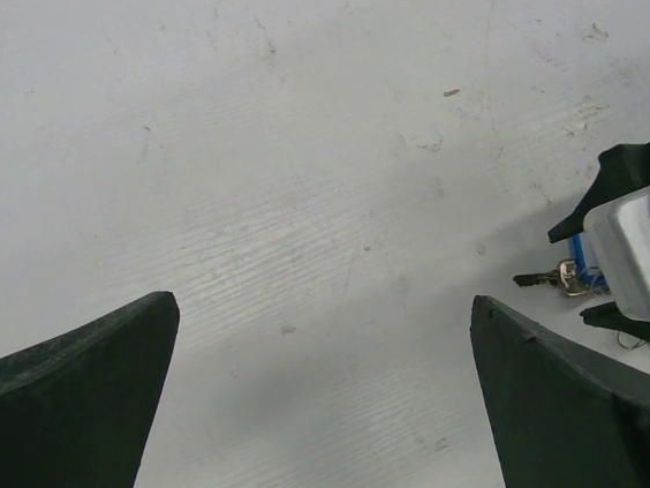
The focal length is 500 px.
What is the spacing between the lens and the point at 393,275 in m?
0.321

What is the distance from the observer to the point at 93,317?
300 millimetres

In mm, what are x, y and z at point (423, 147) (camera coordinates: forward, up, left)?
(334, 65, -67)

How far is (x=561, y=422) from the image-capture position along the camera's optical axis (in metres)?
0.086

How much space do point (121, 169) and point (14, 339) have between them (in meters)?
0.118

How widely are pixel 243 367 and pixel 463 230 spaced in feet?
0.547

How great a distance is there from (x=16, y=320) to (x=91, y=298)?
0.143 ft

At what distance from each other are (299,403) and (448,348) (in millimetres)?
101

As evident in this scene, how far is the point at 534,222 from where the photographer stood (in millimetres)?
335

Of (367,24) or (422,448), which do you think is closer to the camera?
(422,448)

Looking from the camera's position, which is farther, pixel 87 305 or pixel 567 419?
pixel 87 305

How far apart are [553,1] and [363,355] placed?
11.42 inches

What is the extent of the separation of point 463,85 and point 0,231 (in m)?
0.311

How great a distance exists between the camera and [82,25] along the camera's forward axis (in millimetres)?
322

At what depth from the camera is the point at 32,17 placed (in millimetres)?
320

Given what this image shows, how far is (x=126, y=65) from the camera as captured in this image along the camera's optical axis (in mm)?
322

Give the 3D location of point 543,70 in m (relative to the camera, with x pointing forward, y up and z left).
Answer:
(0.351, 0.123, -0.156)

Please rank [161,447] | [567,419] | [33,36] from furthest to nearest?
[33,36]
[161,447]
[567,419]

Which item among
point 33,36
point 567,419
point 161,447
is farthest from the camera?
point 33,36

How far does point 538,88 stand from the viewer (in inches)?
13.73

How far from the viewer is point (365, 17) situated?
0.343 m

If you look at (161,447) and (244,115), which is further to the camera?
(244,115)

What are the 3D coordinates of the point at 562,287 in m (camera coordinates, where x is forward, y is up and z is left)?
(0.329, -0.029, -0.160)
